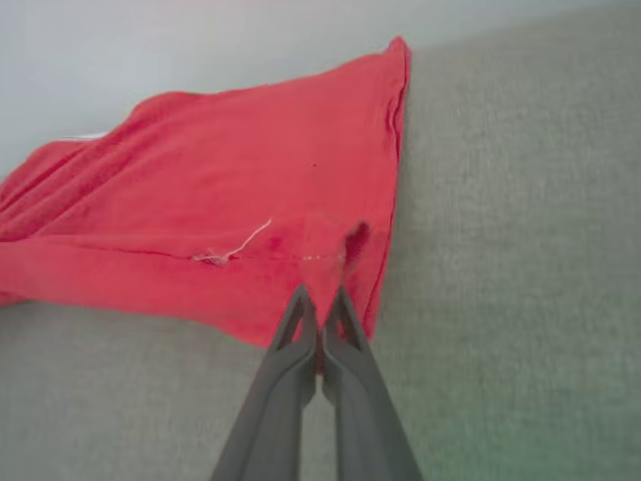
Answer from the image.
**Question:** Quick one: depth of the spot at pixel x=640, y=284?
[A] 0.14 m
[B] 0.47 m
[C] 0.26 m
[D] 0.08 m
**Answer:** [A] 0.14 m

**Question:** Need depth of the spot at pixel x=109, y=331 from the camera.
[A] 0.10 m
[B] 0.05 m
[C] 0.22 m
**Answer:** [C] 0.22 m

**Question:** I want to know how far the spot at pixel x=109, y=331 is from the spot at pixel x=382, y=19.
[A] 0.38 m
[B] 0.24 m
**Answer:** [A] 0.38 m

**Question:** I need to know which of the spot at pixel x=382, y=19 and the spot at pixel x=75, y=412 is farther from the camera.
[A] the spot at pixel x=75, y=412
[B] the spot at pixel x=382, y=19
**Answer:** [B] the spot at pixel x=382, y=19

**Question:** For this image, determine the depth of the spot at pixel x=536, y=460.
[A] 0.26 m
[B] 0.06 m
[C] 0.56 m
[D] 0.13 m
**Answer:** [D] 0.13 m

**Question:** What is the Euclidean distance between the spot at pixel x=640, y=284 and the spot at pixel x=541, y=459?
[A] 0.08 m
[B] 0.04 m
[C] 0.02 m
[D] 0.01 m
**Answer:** [A] 0.08 m

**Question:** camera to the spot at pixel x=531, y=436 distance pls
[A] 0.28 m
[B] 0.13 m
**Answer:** [B] 0.13 m

